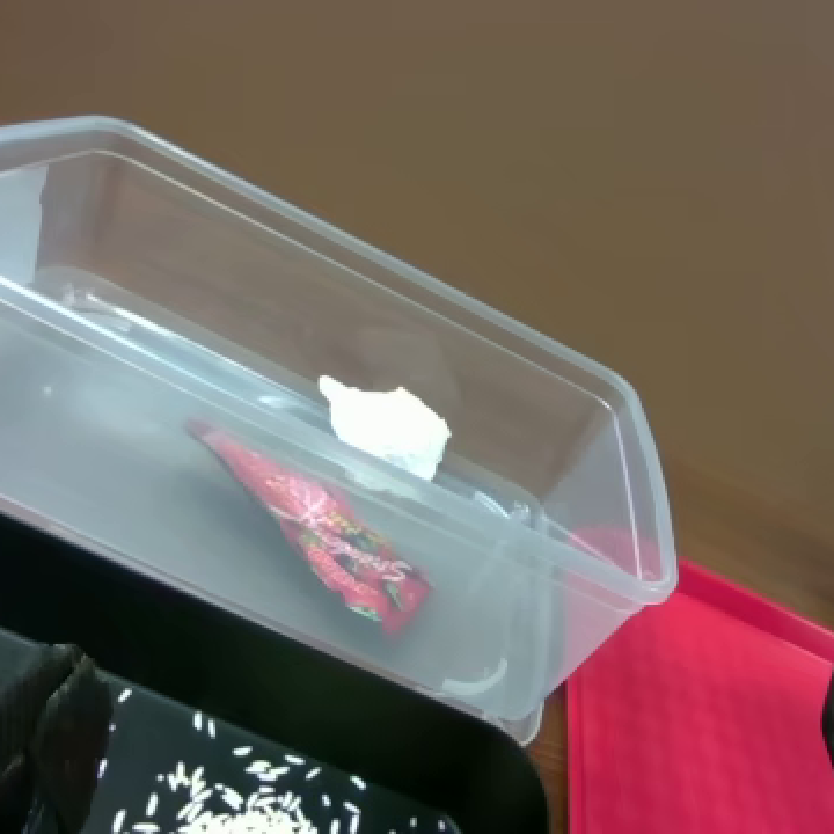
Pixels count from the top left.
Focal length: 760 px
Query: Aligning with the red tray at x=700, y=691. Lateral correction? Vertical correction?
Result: right by 12.2 cm and down by 23.1 cm
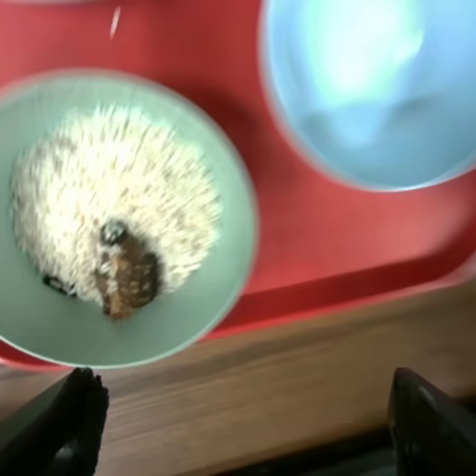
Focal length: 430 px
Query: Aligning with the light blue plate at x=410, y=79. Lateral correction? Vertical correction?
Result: right by 7.8 cm and up by 5.0 cm
